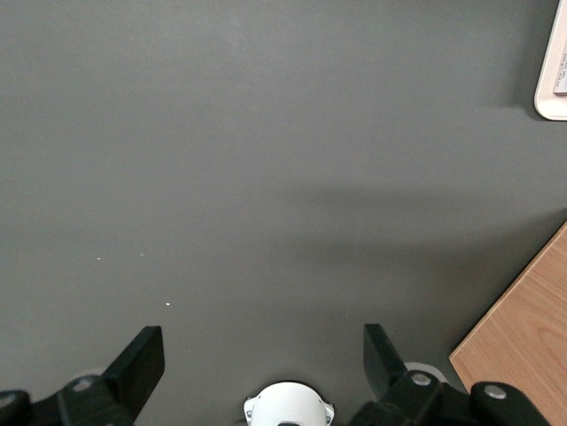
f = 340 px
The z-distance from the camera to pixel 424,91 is 50.8 cm.
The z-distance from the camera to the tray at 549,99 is 50.0 cm.
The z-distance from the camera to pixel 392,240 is 59.1 cm.
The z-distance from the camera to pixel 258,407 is 68.8 cm.
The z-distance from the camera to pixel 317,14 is 48.0 cm.
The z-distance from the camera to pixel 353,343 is 66.7 cm.
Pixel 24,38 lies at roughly 50.5 cm from the camera.
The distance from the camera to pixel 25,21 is 49.8 cm.
